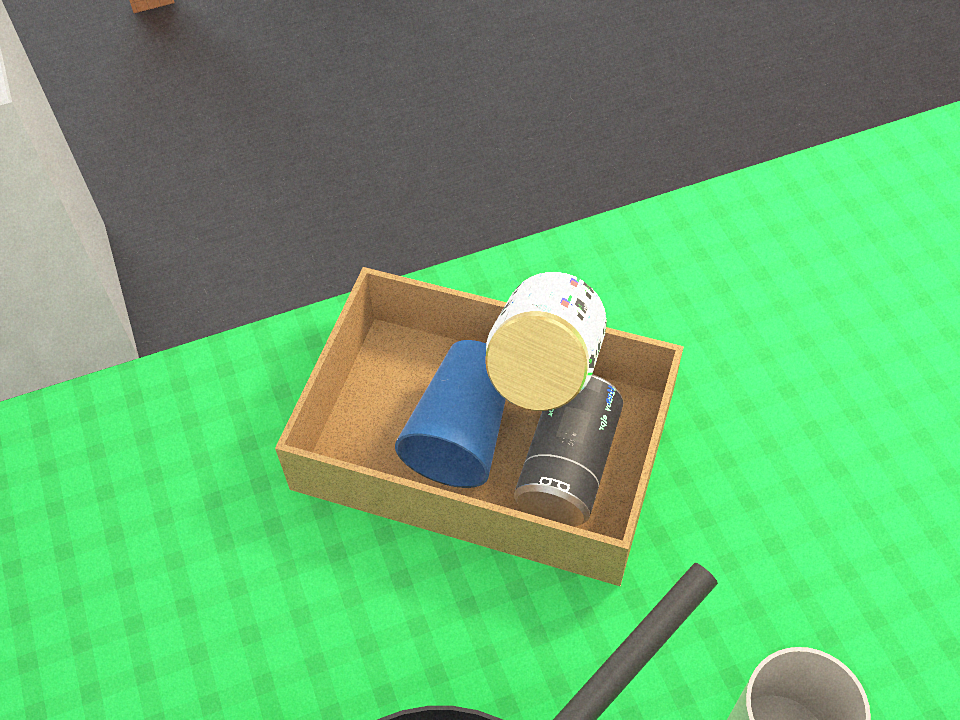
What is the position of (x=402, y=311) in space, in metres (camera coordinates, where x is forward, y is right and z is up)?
(1.062, -0.073, 0.046)

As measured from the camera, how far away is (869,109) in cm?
252.4

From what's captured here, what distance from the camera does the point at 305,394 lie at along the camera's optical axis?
0.957 m

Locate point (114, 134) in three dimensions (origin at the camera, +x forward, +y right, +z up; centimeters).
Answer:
(253.4, -82.6, 51.0)

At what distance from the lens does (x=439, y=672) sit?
89.7cm

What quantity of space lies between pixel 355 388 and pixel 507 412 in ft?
0.472

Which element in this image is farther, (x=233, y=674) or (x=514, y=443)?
(x=514, y=443)

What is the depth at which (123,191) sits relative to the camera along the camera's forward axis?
7.995 ft

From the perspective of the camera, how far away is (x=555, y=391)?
2.924 ft

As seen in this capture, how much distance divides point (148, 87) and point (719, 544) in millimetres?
2086

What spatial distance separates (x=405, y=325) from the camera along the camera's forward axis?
108.1 centimetres

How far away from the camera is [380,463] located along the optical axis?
39.38 inches

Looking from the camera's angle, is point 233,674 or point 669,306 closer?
point 233,674

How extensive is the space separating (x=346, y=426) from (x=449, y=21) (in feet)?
6.284

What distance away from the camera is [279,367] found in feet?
3.489

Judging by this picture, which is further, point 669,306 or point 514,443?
point 669,306

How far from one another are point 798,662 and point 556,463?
241mm
